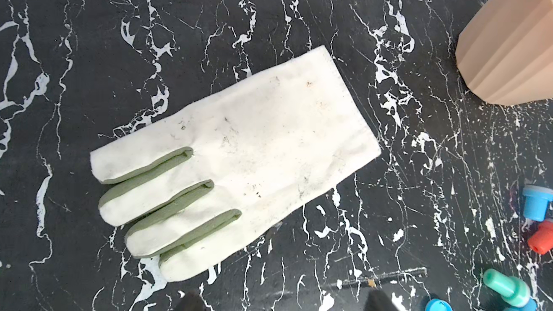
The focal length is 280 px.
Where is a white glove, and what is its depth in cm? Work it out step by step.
Location: (243, 154)
Opposite edges: (118, 226), (357, 109)
Size in pixels = sqrt((357 - 118)^2 + (226 - 109)^2) = 266 px
True size: about 25.0 cm
Distance from the camera = focal length * true size / size in pixels = 280 * 25.0 / 266 = 26.3 cm
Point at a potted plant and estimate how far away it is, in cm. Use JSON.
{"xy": [548, 45], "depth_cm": 23.6}
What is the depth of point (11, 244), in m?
0.233
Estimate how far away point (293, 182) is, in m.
0.276
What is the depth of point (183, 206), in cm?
25.1
